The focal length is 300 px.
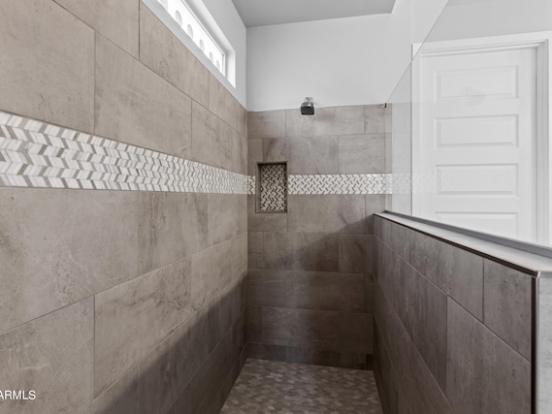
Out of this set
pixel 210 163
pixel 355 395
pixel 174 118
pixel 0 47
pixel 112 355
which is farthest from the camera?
pixel 355 395

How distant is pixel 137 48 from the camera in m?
1.07

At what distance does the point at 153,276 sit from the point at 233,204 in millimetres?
1084

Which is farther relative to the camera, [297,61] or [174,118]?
[297,61]

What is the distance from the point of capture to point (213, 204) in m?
1.82

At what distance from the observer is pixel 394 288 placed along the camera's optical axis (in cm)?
155

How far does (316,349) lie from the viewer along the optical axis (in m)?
2.48

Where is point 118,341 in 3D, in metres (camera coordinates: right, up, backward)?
(-0.51, -0.44, -0.98)

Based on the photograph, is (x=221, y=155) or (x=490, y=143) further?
(x=221, y=155)

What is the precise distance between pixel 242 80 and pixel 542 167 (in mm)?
2234

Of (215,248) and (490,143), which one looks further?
(215,248)

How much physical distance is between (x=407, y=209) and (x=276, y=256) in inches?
46.6

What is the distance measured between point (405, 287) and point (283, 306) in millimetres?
1418

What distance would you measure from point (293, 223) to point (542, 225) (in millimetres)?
1946

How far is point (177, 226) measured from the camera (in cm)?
136

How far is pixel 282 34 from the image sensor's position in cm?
254

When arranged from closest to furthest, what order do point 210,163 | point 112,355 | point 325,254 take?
point 112,355, point 210,163, point 325,254

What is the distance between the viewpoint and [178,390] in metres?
1.35

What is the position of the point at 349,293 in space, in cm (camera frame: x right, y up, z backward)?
(60, -70, -245)

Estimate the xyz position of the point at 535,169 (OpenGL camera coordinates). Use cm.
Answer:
(55, 8, -63)

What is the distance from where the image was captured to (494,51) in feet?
2.56

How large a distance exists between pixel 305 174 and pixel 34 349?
2.05 meters

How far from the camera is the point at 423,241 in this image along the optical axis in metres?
1.05
